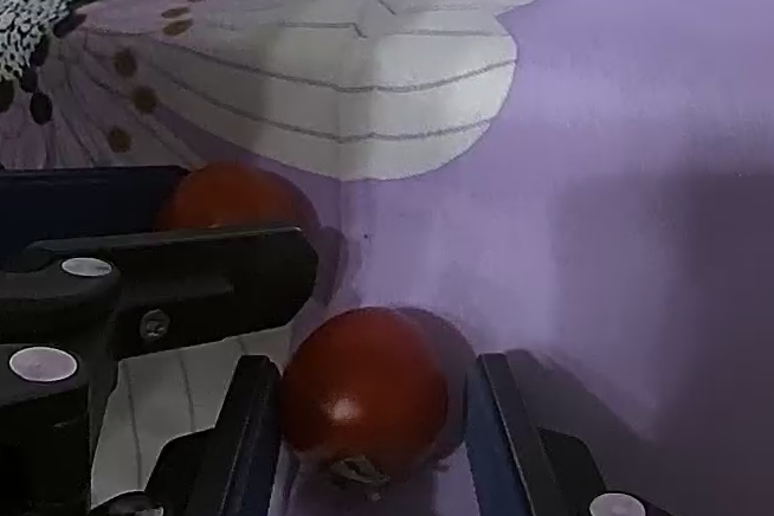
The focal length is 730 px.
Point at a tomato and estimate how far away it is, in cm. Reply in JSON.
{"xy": [363, 388], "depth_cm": 10.6}
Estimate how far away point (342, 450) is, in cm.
10.5
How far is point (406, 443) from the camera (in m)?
0.106
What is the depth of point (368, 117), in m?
0.134
